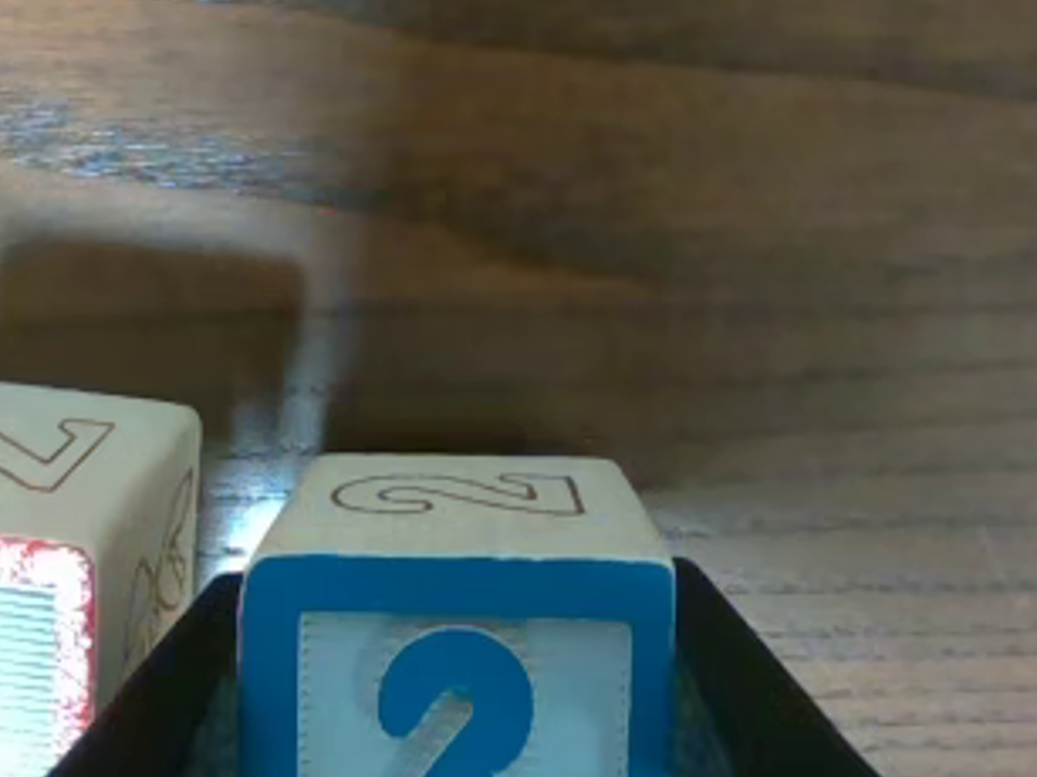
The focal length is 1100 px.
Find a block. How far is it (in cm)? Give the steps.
Pixel: (457, 613)
Opposite edges: (241, 660), (670, 660)
Span in the image = 670 - 241 = 429 px
True span: about 3.0 cm
Depth = focal length * true span / span in the image = 1100 * 3.0 / 429 = 7.7 cm
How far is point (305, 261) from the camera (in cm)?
10.7
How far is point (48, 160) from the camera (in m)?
0.106
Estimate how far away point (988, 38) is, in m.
0.100
